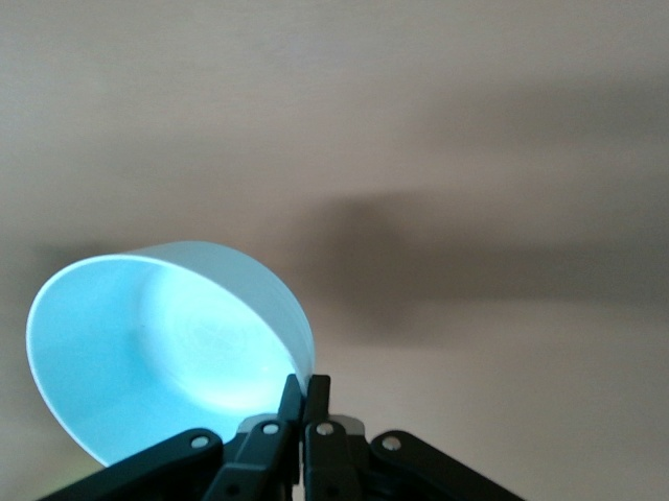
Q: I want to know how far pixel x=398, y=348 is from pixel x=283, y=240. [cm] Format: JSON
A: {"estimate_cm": 12.1}
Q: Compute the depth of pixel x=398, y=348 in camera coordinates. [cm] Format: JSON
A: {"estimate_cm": 31.3}
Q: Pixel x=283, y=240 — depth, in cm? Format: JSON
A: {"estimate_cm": 29.9}
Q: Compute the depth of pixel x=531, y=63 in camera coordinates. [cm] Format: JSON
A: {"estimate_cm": 21.3}
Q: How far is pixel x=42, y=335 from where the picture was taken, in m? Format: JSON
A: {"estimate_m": 0.158}
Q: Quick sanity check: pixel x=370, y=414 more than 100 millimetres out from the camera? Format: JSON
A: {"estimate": true}
